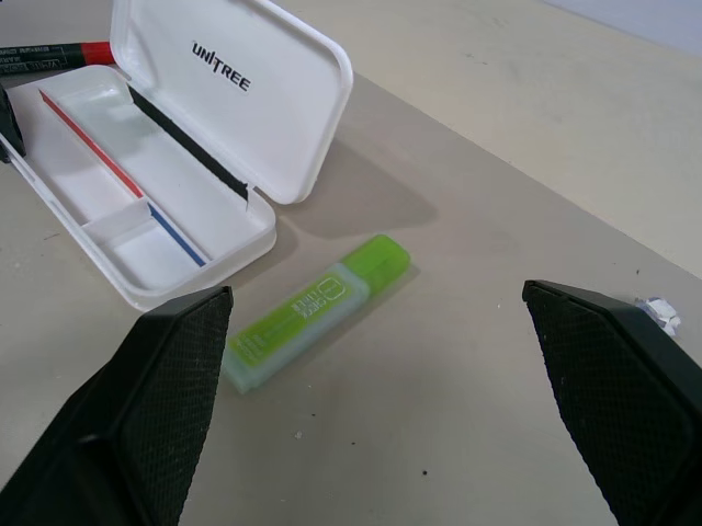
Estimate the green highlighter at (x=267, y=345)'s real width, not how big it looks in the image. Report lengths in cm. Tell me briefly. Measured across, the green highlighter at (x=267, y=345) comes to 2.2 cm.
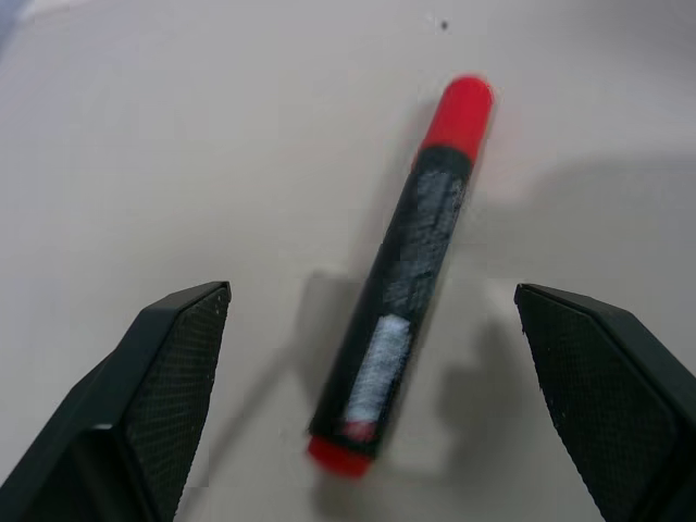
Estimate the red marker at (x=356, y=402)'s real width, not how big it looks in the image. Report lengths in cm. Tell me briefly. Measured across, the red marker at (x=356, y=402) comes to 1.6 cm.
